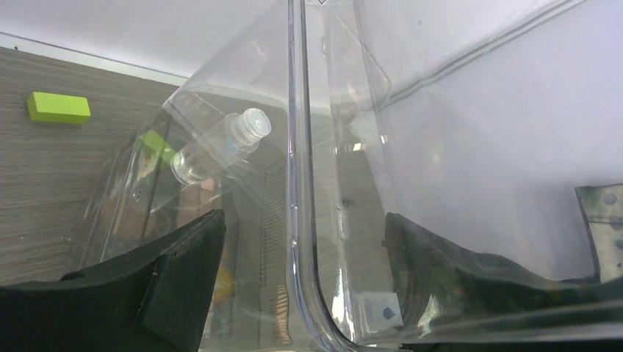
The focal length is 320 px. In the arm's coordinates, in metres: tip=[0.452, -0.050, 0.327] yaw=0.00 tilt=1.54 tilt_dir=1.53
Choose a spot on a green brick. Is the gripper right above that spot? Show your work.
Green brick: pixel (53, 108)
Where the gripper would land: (80, 319)
Offset right in the picture ≈ -0.115 m
Offset up in the picture ≈ 0.193 m
Picture right, in the arm's axes = (cos(yaw), sin(yaw)) = (cos(0.00), sin(0.00)) = (1.000, 0.000)
Picture up, in the arm's axes = (-sin(yaw), cos(yaw)) = (0.000, 1.000)
Move = offset right · picture right + offset up · picture up = -0.115 · (1.000, 0.000) + 0.193 · (0.000, 1.000) = (-0.115, 0.193) m
Goal = tip + move = (0.452, -0.050) + (-0.115, 0.193) = (0.337, 0.143) m
Distance to move = √((-0.115)² + 0.193²) = 0.225 m
Lined up (within 0.02 m)? 0.225 ≥ 0.02, so no
